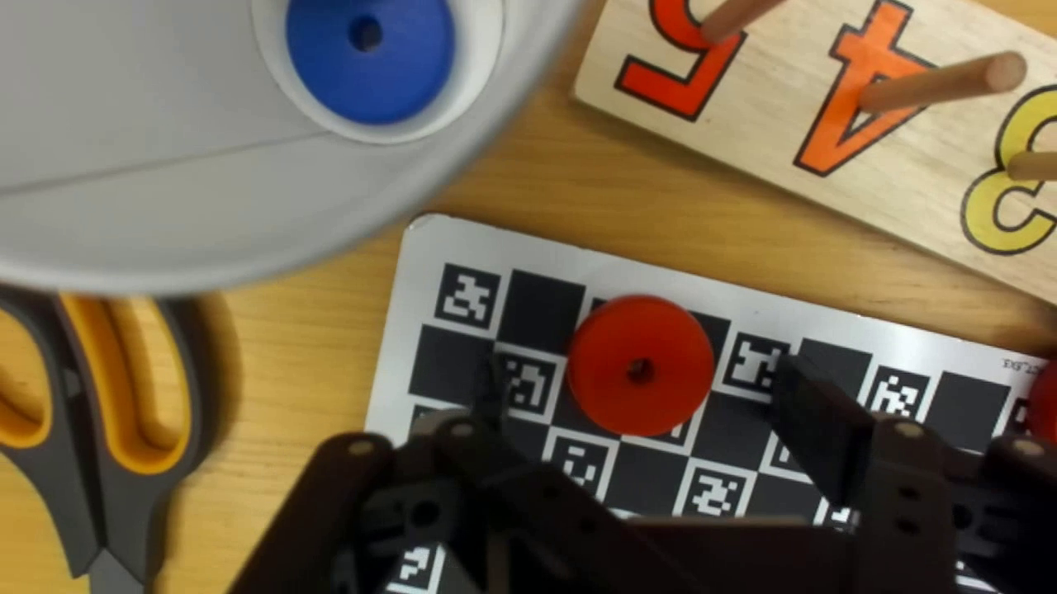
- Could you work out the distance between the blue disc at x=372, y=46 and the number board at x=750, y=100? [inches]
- 3.5 in
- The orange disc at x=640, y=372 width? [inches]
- 1.5 in
